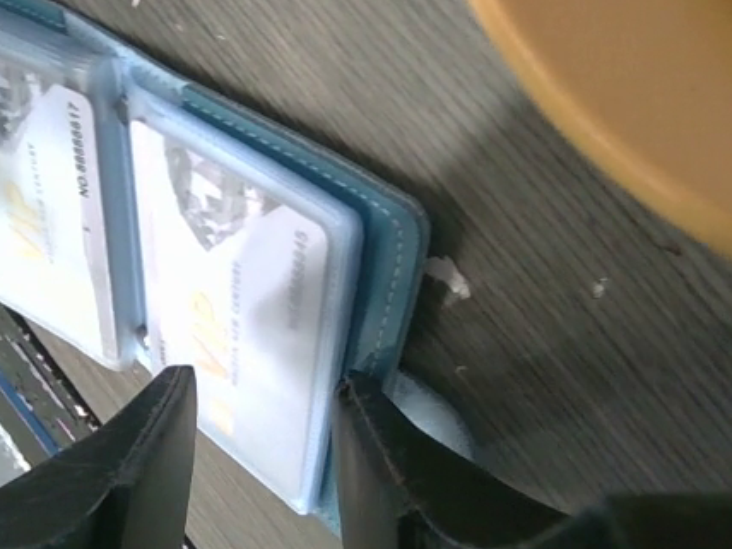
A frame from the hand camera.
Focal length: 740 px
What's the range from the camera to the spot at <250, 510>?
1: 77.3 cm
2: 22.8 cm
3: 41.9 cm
2

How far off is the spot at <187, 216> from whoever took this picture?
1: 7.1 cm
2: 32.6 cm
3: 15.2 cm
3

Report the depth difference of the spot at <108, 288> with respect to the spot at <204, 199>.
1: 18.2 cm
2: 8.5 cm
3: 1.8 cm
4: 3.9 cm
4

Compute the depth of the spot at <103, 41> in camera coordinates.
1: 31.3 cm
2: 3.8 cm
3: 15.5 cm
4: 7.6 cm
3

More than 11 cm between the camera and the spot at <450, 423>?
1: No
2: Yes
2

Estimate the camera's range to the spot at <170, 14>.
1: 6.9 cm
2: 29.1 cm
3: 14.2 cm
3

